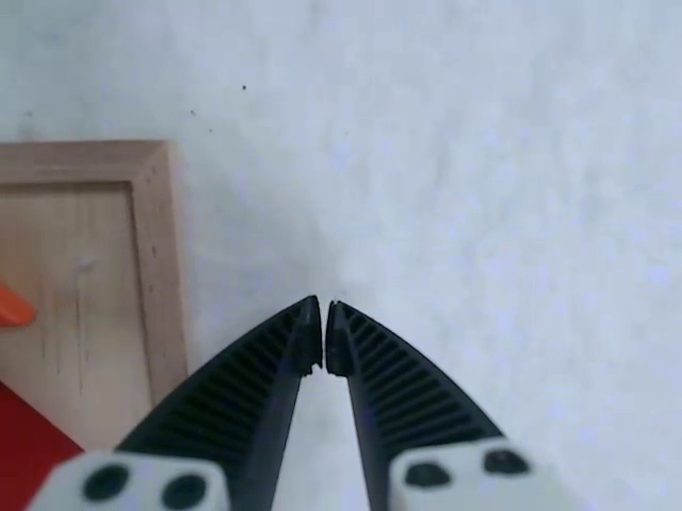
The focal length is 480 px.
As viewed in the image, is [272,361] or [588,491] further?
[588,491]

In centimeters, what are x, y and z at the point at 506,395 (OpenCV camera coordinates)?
(4.6, 4.2, 14.3)

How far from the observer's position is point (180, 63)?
123mm

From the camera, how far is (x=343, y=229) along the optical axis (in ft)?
0.435

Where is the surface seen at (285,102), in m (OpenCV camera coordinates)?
(-0.017, -0.040, 0.126)

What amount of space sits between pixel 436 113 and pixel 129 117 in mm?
80

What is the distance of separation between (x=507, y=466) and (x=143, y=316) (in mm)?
98

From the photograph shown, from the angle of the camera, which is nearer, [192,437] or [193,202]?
[192,437]

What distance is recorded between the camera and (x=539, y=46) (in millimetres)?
127

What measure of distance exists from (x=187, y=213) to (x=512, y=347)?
10.0 centimetres

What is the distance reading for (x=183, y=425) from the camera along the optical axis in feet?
0.277

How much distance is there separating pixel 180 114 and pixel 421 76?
0.209 feet

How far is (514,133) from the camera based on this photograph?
130mm

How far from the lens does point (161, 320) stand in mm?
131

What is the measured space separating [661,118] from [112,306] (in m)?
0.158

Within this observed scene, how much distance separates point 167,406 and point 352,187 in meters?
0.071

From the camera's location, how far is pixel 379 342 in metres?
0.110

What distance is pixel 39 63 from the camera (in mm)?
121

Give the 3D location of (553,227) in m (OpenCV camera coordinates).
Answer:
(0.057, -0.008, 0.135)

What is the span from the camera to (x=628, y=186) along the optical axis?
0.441ft
